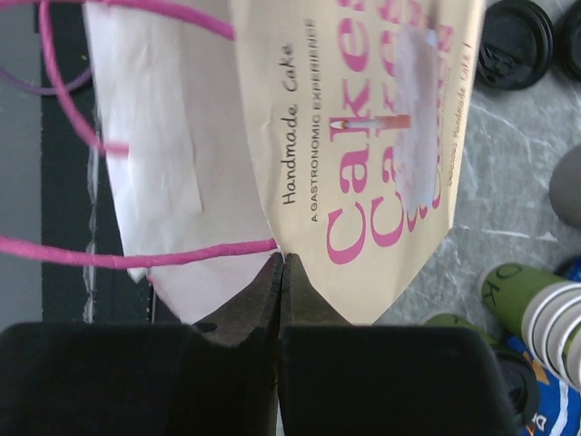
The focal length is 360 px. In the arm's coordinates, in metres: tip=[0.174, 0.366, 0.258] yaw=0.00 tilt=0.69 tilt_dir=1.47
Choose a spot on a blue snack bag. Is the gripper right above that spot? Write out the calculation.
Blue snack bag: at (557, 417)
Going straight down, the gripper lands at: (276, 191)
Gap right in the image ≈ 0.317 m
Gap up in the image ≈ -0.255 m
Image right, in the arm's axes = (cos(yaw), sin(yaw)) = (cos(0.00), sin(0.00)) = (1.000, 0.000)
Image up, in the arm's axes = (-sin(yaw), cos(yaw)) = (0.000, 1.000)
Move = gap right × image right + gap up × image up = 0.317 × (1.000, 0.000) + (-0.255) × (0.000, 1.000) = (0.317, -0.255) m
Goal = tip + move = (0.174, 0.366) + (0.317, -0.255) = (0.491, 0.111) m
Length of the move = √(0.317² + (-0.255)²) = 0.407 m
Lined up (within 0.02 m)? 0.407 ≥ 0.02, so no
